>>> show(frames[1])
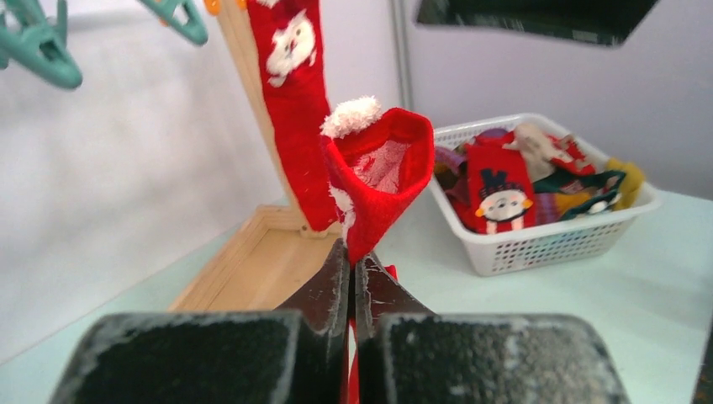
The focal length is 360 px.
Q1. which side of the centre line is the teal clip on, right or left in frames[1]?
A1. Left

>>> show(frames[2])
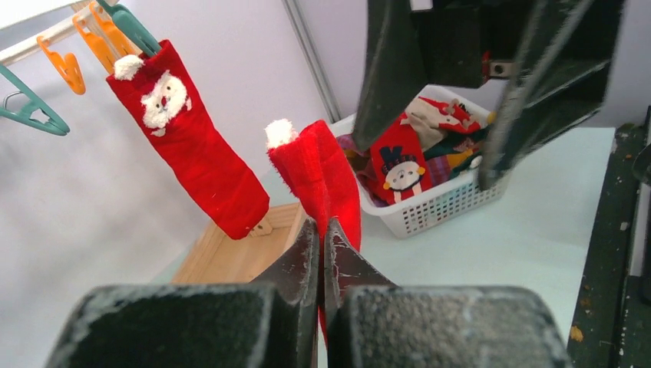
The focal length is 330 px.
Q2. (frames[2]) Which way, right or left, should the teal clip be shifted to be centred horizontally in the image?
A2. Right

